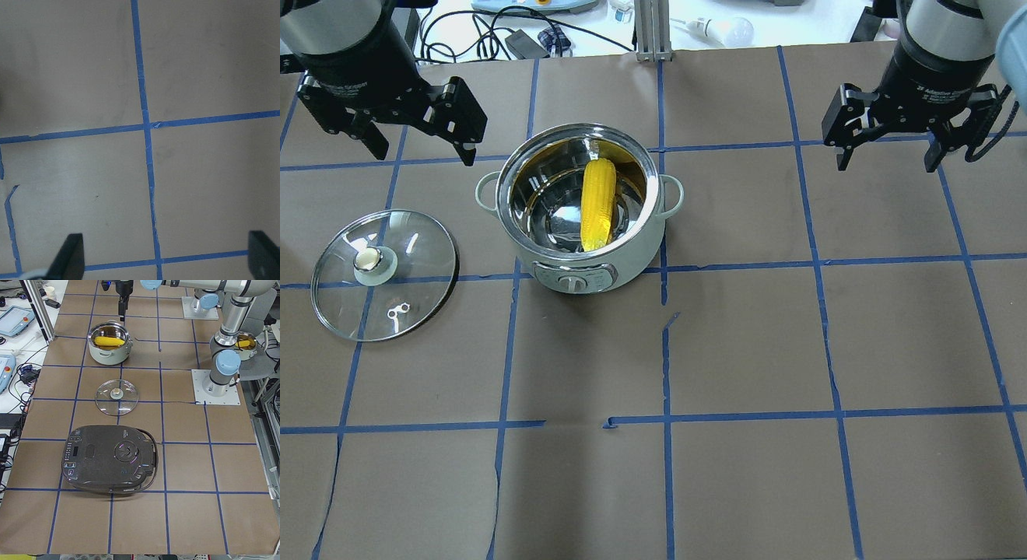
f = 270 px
> Looking at this frame, how far are the fingertips from the tape lines at (150, 175)? A rough figure will do. Answer in a sentence.
It's 284 millimeters.
